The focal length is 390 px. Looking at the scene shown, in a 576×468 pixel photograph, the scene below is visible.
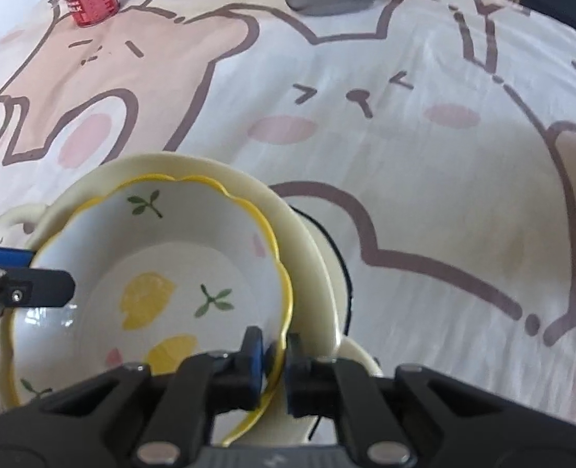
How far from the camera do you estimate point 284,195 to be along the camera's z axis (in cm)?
26.4

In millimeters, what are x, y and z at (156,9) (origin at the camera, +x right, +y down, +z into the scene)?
(-157, -277, 398)

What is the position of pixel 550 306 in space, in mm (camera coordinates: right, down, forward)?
(179, 46, 216)

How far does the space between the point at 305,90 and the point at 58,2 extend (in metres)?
0.482

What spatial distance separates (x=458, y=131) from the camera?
0.286m

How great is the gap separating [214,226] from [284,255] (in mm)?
40

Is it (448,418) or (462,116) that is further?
(462,116)

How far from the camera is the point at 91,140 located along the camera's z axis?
30.4cm

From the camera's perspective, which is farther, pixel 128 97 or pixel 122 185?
pixel 128 97

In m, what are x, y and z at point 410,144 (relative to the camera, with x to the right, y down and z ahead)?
(0.093, -0.068, 0.280)

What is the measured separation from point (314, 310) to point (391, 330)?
0.301ft

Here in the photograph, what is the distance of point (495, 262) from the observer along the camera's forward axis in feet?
0.768

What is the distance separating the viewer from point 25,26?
17.41 inches

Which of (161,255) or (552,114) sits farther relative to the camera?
(552,114)

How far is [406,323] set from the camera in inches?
8.65

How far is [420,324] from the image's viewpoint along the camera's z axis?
219mm

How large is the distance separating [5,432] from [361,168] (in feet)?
0.846

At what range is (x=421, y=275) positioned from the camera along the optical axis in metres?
0.233

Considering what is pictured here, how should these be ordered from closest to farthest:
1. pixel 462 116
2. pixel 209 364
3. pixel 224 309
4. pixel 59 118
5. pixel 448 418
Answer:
pixel 448 418 < pixel 209 364 < pixel 224 309 < pixel 462 116 < pixel 59 118

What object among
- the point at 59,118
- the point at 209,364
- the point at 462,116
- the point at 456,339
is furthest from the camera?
the point at 59,118

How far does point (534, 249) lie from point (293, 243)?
190 mm

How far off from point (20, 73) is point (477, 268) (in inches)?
20.94

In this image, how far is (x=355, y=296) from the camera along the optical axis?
9.04 inches
